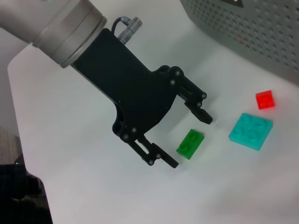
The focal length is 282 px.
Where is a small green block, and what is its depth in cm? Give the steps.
Pixel: (191, 142)
Edge pixels: (182, 155), (198, 131)
Size in the image = √((198 − 182)² + (155 − 131)²) = 29 px
Actual size ≈ 3.2 cm
Depth = focal length × actual size / size in the image = 282 × 3.2 / 29 = 31.1 cm
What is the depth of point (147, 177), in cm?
32.7
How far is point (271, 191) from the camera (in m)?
0.254
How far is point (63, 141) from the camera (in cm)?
43.8
